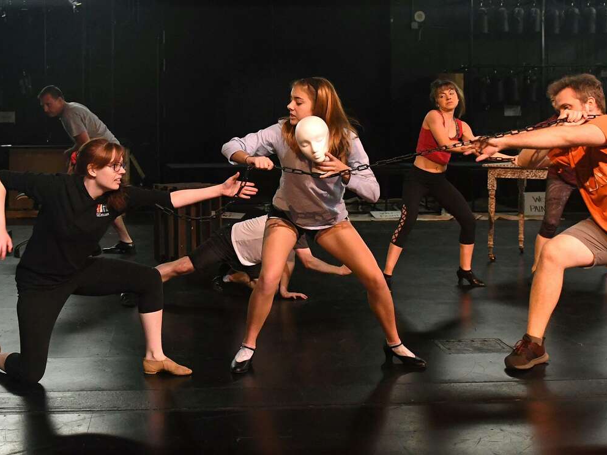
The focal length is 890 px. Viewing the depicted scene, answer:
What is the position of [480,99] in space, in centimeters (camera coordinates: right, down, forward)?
(242, -175, 1210)

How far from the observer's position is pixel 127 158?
35.8 ft

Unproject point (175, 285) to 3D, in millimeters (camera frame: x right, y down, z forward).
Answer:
(-922, 421, 6420)

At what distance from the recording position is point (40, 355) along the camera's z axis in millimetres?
3854

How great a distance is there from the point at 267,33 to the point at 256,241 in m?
7.86

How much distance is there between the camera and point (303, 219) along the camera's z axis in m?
3.99

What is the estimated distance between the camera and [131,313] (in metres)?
5.47

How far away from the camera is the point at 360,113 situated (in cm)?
1294

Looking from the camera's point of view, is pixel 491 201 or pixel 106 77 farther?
pixel 106 77

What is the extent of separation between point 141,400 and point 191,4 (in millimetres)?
9775

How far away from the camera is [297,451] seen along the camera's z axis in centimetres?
308

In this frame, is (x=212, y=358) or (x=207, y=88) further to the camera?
(x=207, y=88)

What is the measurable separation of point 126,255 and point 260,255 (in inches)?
108

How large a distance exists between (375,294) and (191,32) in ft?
30.6

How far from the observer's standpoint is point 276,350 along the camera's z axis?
14.9ft

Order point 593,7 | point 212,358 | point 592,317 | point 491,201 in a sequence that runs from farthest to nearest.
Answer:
1. point 593,7
2. point 491,201
3. point 592,317
4. point 212,358

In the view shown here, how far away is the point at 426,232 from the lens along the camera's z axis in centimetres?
956

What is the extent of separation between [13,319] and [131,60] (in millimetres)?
7908

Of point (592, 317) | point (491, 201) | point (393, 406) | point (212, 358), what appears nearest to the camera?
point (393, 406)

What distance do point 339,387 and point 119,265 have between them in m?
1.14

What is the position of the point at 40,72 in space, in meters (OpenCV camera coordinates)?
(-3.73, -2.20, 12.72)

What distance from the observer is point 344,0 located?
42.0 ft

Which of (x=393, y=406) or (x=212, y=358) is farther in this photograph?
(x=212, y=358)
